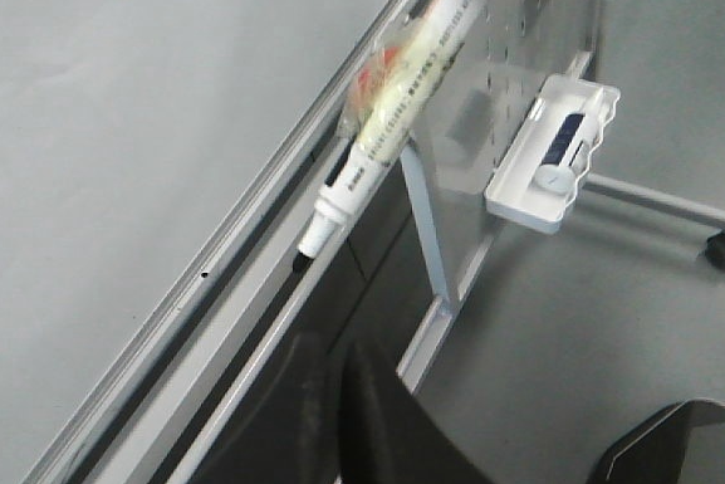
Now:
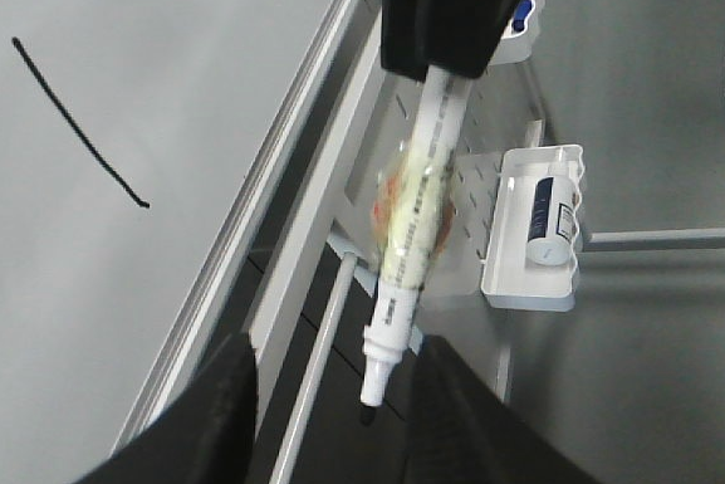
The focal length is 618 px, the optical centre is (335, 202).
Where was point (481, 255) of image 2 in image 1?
[496, 164]
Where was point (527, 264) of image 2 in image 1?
[531, 184]
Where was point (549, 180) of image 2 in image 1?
[580, 116]
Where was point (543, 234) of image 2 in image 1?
[557, 162]
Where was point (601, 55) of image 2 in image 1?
[664, 4]
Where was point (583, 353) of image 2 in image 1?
[537, 272]
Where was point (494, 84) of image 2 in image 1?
[565, 7]
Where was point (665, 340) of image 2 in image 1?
[611, 282]
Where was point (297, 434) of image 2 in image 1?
[320, 263]
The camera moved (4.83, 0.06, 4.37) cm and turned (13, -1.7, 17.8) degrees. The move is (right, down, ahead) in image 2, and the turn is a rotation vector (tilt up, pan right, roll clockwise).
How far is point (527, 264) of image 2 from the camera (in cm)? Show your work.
In image 1: (531, 184)
Lens distortion: small
Without the rotation = (531, 184) rotated by (-13, 1.7, -17.8) degrees = (559, 260)
Parallax in x = 559 - 527 = 32 px
Pixels from centre = 559 - 335 = 224 px
Depth = (focal length * move right - pixels from centre * move ahead) / parallax = (618 * 4.83 - 224 * 4.37) / 32 = (2984.94 - 978.88) / 32 = 2006.06 / 32 = 62.7 cm
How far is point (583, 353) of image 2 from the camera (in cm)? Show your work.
In image 1: (537, 272)
Lens distortion: small
Without the rotation = (537, 272) rotated by (-13, 1.7, -17.8) degrees = (601, 346)
Parallax in x = 601 - 583 = 18 px
Pixels from centre = 601 - 335 = 266 px
Depth = (focal length * move right - pixels from centre * move ahead) / parallax = (618 * 4.83 - 266 * 4.37) / 18 = (2984.94 - 1162.42) / 18 = 1822.52 / 18 = 101.3 cm
